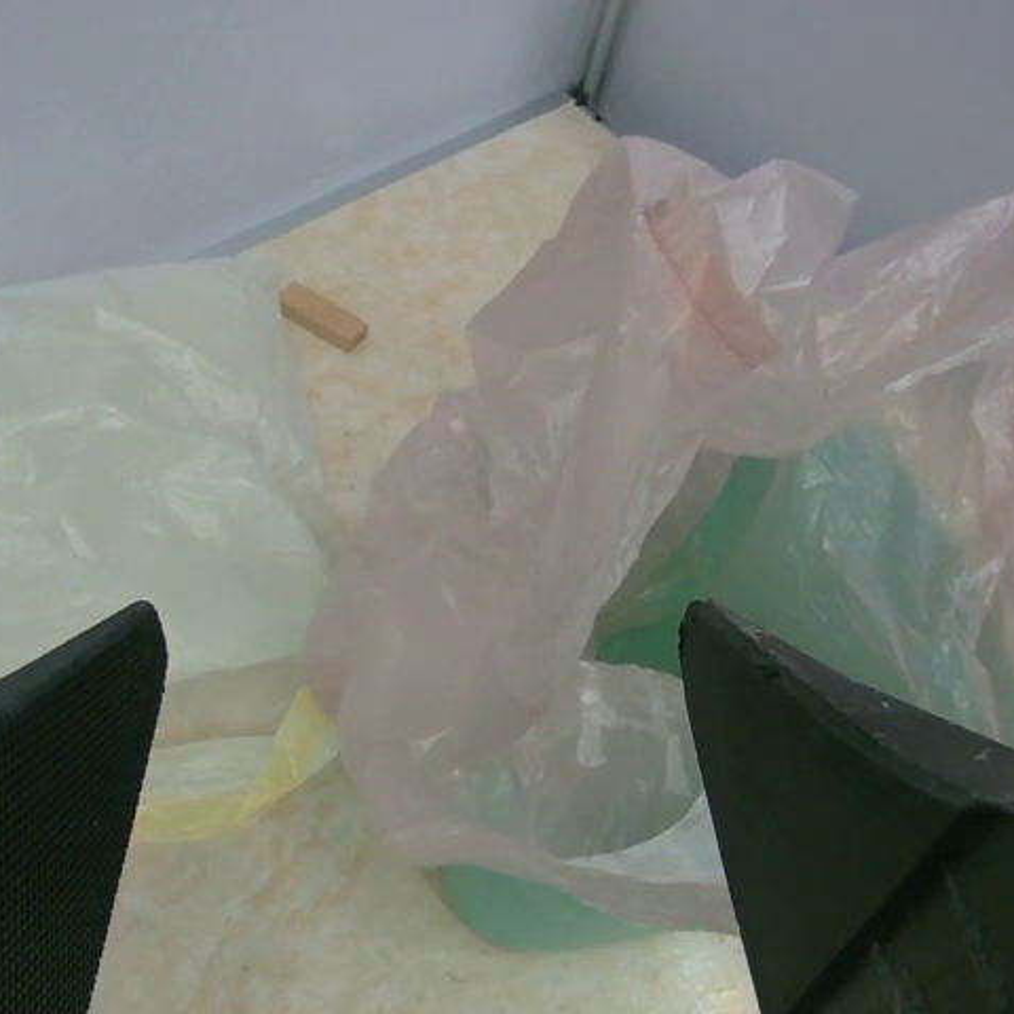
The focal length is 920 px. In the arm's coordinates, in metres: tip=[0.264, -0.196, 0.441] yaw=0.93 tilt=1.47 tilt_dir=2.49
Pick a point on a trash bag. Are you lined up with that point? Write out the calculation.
Trash bag: pixel (24, 459)
Spot straight below the gripper: (357, 977)
Error right in the picture ≈ -0.178 m
Error up in the picture ≈ 0.204 m
Picture right, in the arm's axes = (cos(yaw), sin(yaw)) = (cos(0.93), sin(0.93)) = (0.598, 0.802)
Picture up, in the arm's axes = (-sin(yaw), cos(yaw)) = (-0.802, 0.598)
Move = error right * picture right + error up * picture up = -0.178 * (0.598, 0.802) + 0.204 * (-0.802, 0.598) = (-0.270, -0.021) m
Target = tip + move = (0.264, -0.196) + (-0.270, -0.021) = (-0.006, -0.217) m
Distance to move = sqrt((-0.270)^2 + (-0.021)^2) = 0.271 m
Lined up (within 0.02 m)? 0.271 >= 0.02, so no
